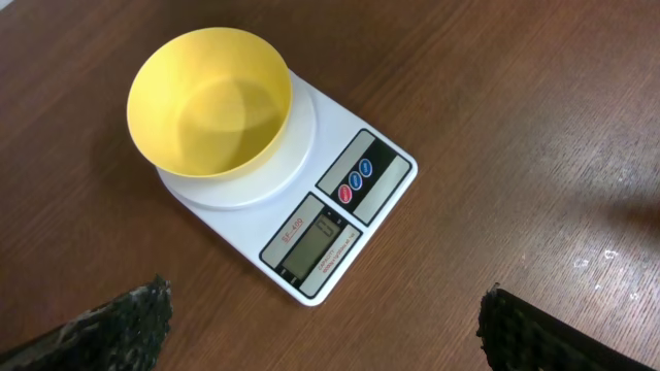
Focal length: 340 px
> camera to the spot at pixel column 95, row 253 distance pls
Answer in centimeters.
29.5
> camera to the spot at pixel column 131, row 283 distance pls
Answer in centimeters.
28.6
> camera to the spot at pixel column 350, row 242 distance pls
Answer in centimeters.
27.3
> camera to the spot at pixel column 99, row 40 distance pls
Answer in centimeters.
36.3
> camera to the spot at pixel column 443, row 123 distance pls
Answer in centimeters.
31.7
